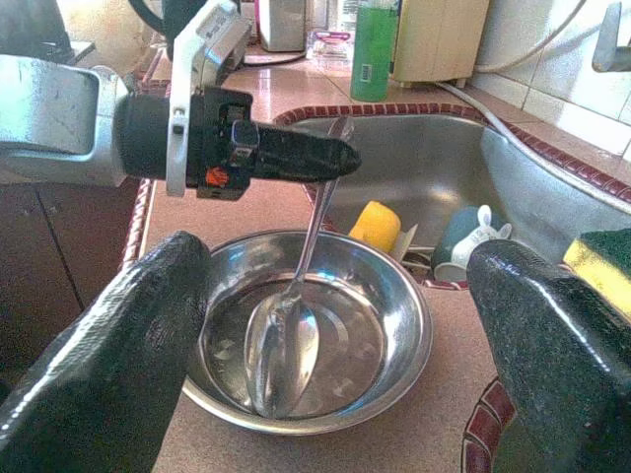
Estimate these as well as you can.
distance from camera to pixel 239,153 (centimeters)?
Its depth is about 21.1 centimeters.
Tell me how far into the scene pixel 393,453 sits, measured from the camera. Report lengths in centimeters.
It's roughly 17.7 centimeters from the lens.
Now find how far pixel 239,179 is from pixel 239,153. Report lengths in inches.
My estimate is 0.7 inches.
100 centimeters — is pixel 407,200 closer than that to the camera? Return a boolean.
True
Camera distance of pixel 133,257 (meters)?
Maybe 0.289 meters.
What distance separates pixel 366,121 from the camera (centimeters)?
That's 62.1 centimeters.
